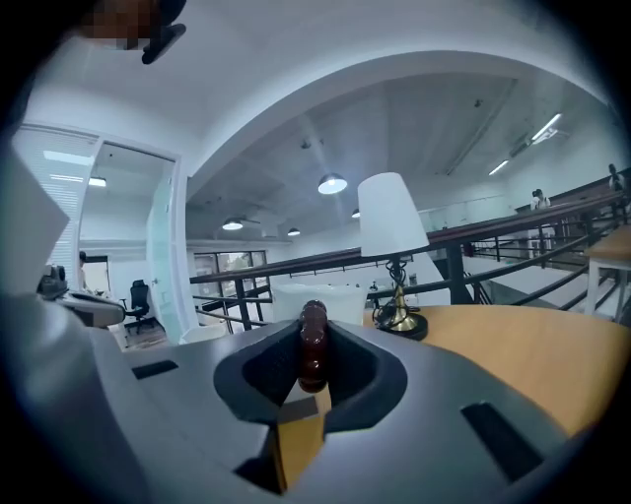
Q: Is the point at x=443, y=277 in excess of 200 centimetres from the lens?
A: Yes
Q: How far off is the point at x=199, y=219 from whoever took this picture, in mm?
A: It's 3745 millimetres away.
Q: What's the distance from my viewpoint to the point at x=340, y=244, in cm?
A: It's 583.7 centimetres away.
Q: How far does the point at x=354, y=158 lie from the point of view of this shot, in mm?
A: The point at x=354, y=158 sits about 3530 millimetres away.
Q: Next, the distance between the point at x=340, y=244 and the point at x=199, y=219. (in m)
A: Estimated: 4.955 metres.
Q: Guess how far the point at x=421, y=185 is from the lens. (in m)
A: Somewhere near 4.476 metres.
